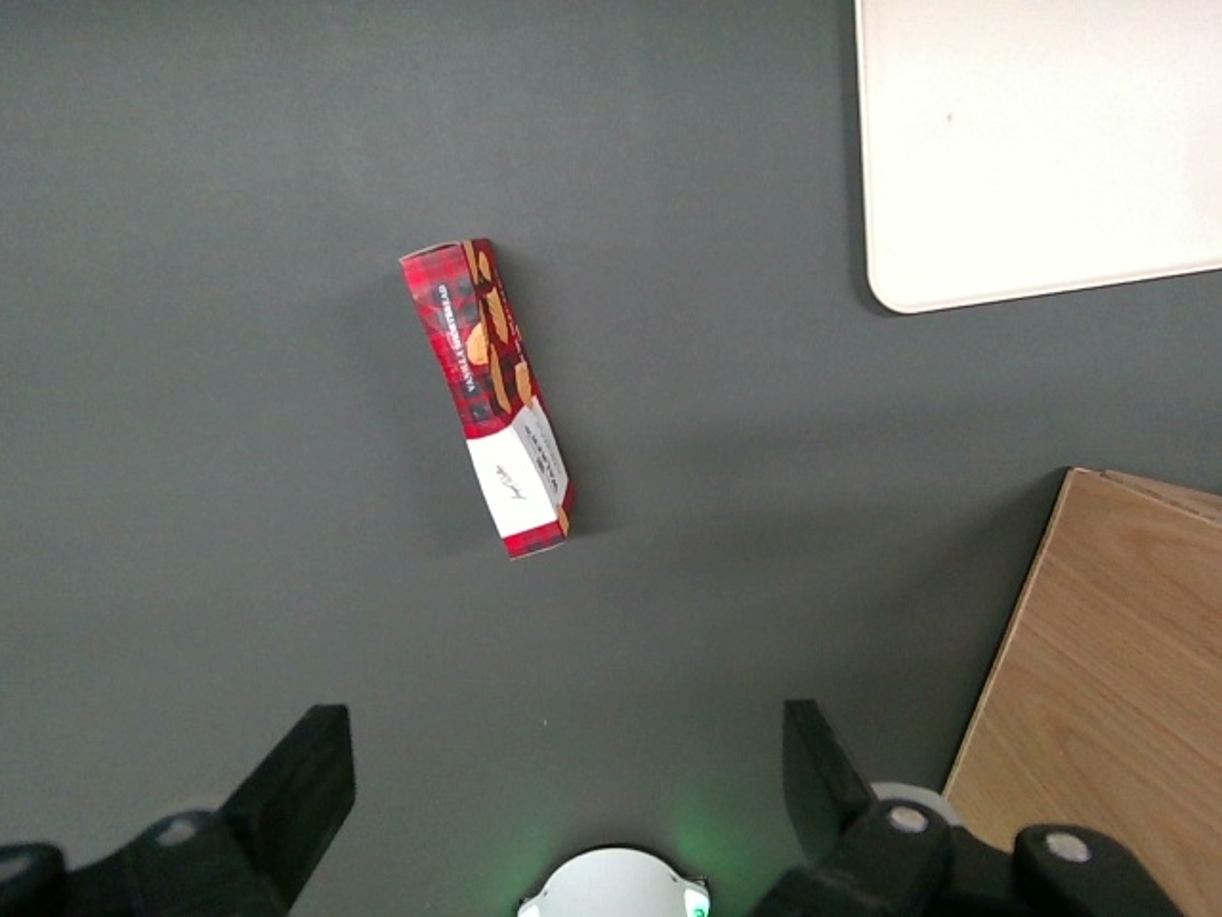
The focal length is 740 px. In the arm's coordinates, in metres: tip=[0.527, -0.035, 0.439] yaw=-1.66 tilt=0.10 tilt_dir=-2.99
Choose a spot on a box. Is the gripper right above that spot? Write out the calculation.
Box: pixel (455, 287)
Going straight down, the gripper lands at: (583, 390)
Error right in the picture: about -0.078 m
Error up in the picture: about 0.081 m
Picture right, in the arm's axes = (cos(yaw), sin(yaw)) = (cos(-1.66), sin(-1.66)) = (-0.089, -0.996)
Picture up, in the arm's axes = (-sin(yaw), cos(yaw)) = (0.996, -0.089)
Move = error right * picture right + error up * picture up = -0.078 * (-0.089, -0.996) + 0.081 * (0.996, -0.089) = (0.088, 0.070) m
Target = tip + move = (0.527, -0.035) + (0.088, 0.070) = (0.615, 0.035) m
Distance to move = sqrt(0.088^2 + 0.070^2) = 0.112 m
Lined up (within 0.02 m)? 0.112 >= 0.02, so no
